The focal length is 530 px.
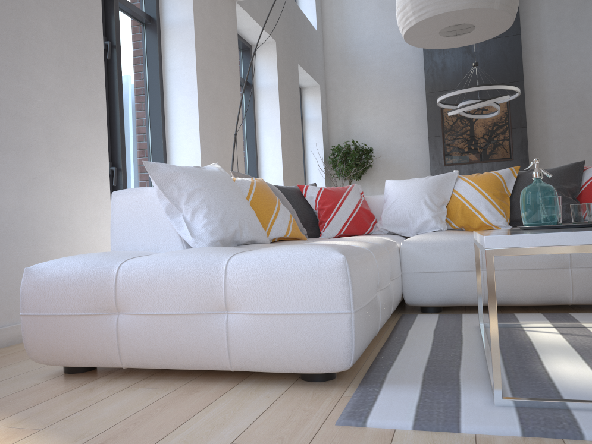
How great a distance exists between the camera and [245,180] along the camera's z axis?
281 cm

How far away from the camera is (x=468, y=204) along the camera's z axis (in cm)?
334

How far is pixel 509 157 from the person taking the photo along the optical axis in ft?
27.3

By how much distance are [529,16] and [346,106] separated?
3.27 metres

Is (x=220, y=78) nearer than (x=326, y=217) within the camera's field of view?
No

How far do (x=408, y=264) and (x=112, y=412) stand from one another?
1783 mm

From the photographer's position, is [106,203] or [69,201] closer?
[69,201]

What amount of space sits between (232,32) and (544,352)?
4.68 m

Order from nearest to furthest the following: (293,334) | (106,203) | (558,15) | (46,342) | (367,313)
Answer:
(293,334), (367,313), (46,342), (106,203), (558,15)

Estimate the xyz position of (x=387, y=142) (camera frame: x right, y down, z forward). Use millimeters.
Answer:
(1599, -1392, 9212)

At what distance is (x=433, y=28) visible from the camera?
2640 millimetres

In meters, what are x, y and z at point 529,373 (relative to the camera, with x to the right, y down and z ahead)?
(0.71, 0.46, 1.61)

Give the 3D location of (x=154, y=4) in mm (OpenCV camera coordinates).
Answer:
(-1280, -1968, 4765)

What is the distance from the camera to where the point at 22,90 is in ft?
9.11

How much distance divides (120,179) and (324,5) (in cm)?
678

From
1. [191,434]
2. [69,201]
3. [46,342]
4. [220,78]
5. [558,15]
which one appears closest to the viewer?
[191,434]

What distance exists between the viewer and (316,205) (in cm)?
360

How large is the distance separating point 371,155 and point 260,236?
670 centimetres

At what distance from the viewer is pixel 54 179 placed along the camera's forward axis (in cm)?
296

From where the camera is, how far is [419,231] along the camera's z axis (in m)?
3.43

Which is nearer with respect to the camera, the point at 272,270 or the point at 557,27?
the point at 272,270

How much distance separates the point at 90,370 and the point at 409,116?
799 centimetres

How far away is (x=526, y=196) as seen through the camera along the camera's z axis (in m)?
1.93
